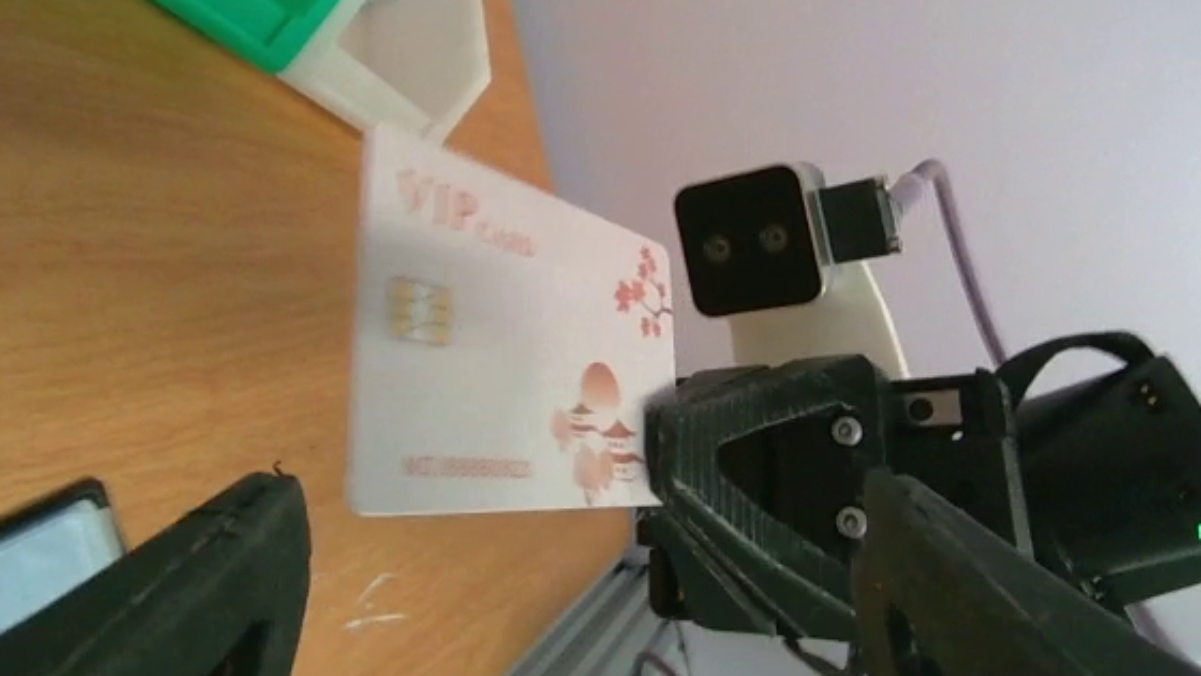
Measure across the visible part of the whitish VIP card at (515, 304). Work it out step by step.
Physical size ≈ 5.1 cm
Edges: (507, 508), (520, 182)
Apparent size = √((520 − 507)² + (508 − 182)²) = 326 px
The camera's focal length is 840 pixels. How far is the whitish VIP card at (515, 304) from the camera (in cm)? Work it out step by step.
Distance from the camera = focal length × physical size / apparent size = 840 × 5.1 / 326 = 13.1 cm
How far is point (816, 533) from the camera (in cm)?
19.6
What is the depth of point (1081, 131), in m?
0.658
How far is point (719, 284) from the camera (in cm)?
25.1
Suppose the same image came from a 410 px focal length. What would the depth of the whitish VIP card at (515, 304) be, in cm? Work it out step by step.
Distance from the camera = focal length × physical size / apparent size = 410 × 5.1 / 326 = 6.4 cm
